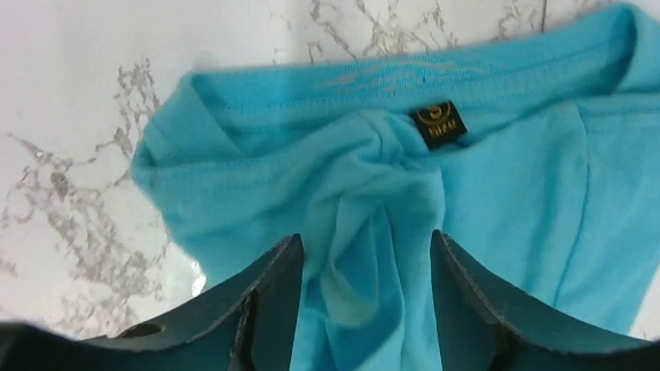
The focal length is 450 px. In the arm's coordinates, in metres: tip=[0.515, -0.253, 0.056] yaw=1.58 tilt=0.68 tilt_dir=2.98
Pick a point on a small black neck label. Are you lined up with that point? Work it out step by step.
Small black neck label: at (438, 124)
Spot straight below the gripper: (358, 230)
Error right in the picture ~ 0.031 m
Error up in the picture ~ 0.039 m
Picture right, in the arm's axes = (cos(yaw), sin(yaw)) = (cos(1.58), sin(1.58)) = (-0.009, 1.000)
Picture up, in the arm's axes = (-sin(yaw), cos(yaw)) = (-1.000, -0.009)
Move = error right * picture right + error up * picture up = 0.031 * (-0.009, 1.000) + 0.039 * (-1.000, -0.009) = (-0.039, 0.031) m
Goal = tip + move = (0.515, -0.253) + (-0.039, 0.031) = (0.476, -0.222) m
Length of the move = sqrt((-0.039)**2 + 0.031**2) = 0.050 m
Lined up (within 0.02 m)? 0.050 >= 0.02, so no
